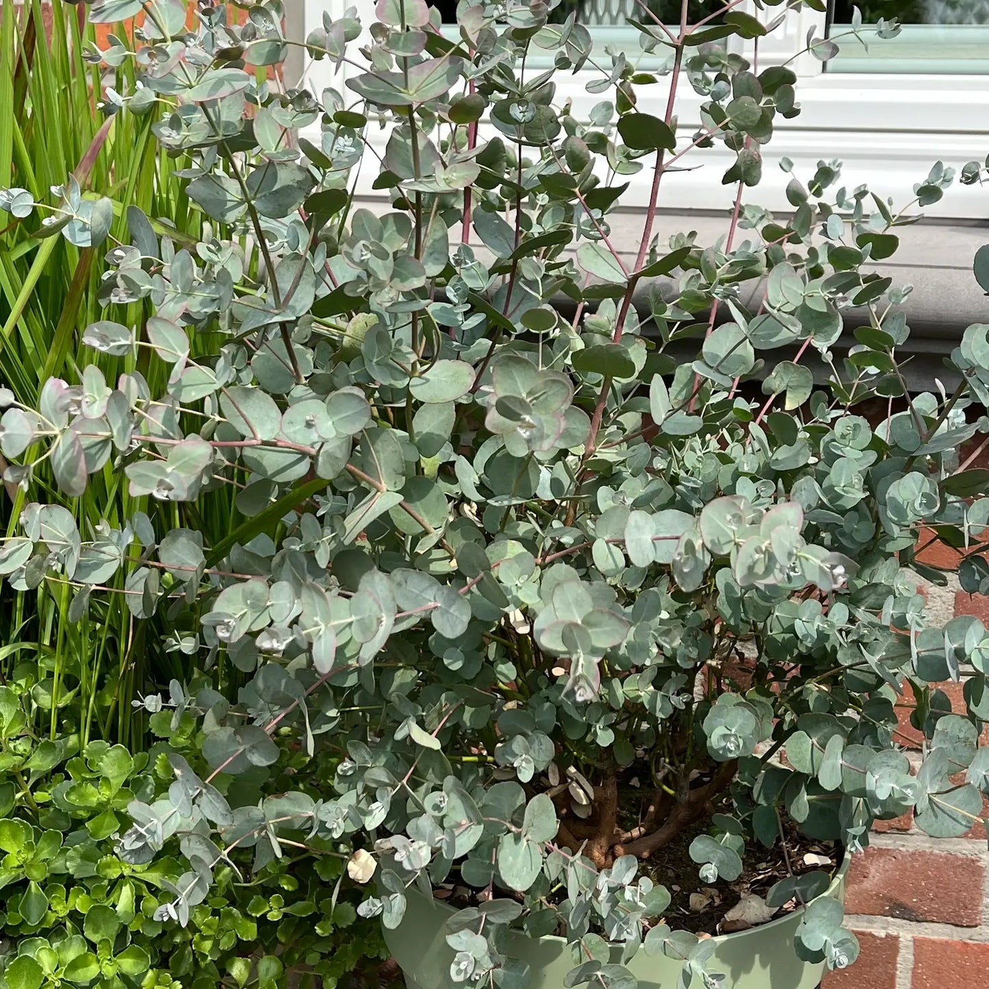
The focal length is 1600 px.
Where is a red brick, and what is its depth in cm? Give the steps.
Pixel: (916, 886)
Endpoints: (849, 879), (981, 892)
Size in the image = √((981 - 849)² + (892 - 879)²) = 133 px
True size ≈ 18.1 cm
Distance = focal length × true size / size in the image = 1600 × 18.1 / 133 = 217.7 cm
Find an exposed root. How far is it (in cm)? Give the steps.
Pixel: (682, 814)
Endpoints: (628, 855), (737, 766)
Size in the image = √((737 - 628)² + (855 - 766)²) = 141 px
True size ≈ 15.3 cm
Distance = focal length × true size / size in the image = 1600 × 15.3 / 141 = 173.6 cm
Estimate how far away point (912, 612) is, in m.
1.49
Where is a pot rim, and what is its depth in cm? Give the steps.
Pixel: (720, 940)
Endpoints: (415, 892), (842, 880)
Size in the image = √((842 - 415)² + (892 - 880)²) = 427 px
True size ≈ 44.4 cm
Distance = focal length × true size / size in the image = 1600 × 44.4 / 427 = 166.4 cm
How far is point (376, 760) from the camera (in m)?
1.53
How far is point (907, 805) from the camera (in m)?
1.44
